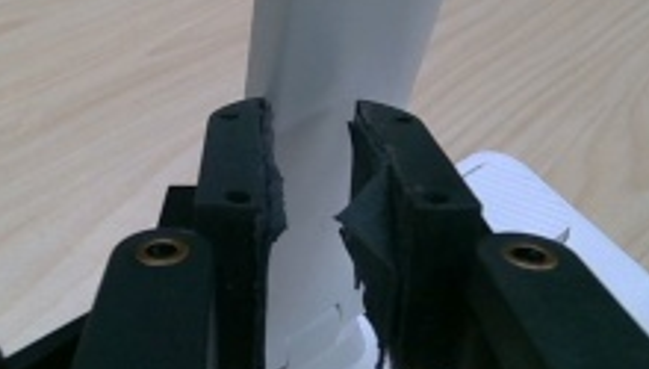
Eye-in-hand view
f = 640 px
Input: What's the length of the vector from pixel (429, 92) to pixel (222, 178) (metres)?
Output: 0.234m
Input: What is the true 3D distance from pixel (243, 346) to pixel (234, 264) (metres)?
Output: 0.011m
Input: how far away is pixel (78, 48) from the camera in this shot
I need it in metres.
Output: 0.285m
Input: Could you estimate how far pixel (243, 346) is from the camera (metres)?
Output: 0.080m
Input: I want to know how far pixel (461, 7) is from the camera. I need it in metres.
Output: 0.356m
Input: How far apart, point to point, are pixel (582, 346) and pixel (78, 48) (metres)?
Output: 0.274m
